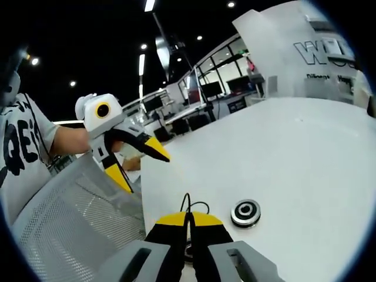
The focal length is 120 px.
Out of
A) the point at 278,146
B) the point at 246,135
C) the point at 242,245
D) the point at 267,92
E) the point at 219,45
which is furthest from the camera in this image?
the point at 219,45

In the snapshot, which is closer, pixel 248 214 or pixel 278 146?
pixel 248 214

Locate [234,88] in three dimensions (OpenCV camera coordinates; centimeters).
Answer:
(114.0, -154.9, 268.0)

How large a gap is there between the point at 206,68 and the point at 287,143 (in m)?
4.25

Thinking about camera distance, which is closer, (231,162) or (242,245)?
(242,245)

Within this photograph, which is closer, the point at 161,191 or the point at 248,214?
the point at 248,214

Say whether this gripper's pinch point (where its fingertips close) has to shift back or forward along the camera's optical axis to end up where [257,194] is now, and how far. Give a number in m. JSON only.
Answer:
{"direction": "forward", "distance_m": 0.048}

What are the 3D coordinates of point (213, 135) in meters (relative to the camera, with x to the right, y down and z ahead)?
(0.105, -0.063, 0.513)

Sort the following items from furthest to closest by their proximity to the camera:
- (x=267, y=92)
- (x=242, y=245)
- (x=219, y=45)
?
(x=219, y=45) → (x=267, y=92) → (x=242, y=245)

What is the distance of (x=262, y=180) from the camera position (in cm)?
19.7

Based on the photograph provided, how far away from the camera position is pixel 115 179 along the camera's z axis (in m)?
0.14

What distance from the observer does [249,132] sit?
0.41m

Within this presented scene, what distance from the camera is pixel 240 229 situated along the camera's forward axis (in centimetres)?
13.4

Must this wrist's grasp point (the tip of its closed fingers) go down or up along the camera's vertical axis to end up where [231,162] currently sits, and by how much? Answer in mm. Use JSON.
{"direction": "up", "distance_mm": 31}

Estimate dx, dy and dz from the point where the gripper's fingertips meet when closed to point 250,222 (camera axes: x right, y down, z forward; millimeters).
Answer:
(73, 30, -3)

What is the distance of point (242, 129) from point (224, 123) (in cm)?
16.5

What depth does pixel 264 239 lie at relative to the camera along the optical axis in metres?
0.10

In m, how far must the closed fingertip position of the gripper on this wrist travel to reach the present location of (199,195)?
0.11

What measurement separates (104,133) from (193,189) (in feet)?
0.68

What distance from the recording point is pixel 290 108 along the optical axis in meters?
0.47

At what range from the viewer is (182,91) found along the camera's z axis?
4.44m

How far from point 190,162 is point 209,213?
207 millimetres

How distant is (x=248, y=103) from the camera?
6.105ft

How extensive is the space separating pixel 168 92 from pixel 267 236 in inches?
192.85

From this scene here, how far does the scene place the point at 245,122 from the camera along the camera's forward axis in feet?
1.68

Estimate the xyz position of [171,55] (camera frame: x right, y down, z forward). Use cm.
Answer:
(-8.4, -44.6, 46.0)

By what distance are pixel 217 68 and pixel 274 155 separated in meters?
3.95
